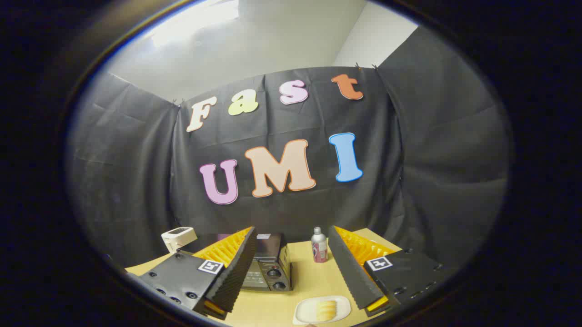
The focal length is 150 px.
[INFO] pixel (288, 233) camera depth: 780 mm
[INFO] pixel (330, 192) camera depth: 801 mm
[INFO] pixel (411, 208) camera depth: 687 mm
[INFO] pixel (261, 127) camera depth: 883 mm
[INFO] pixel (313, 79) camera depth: 902 mm
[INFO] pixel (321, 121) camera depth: 855 mm
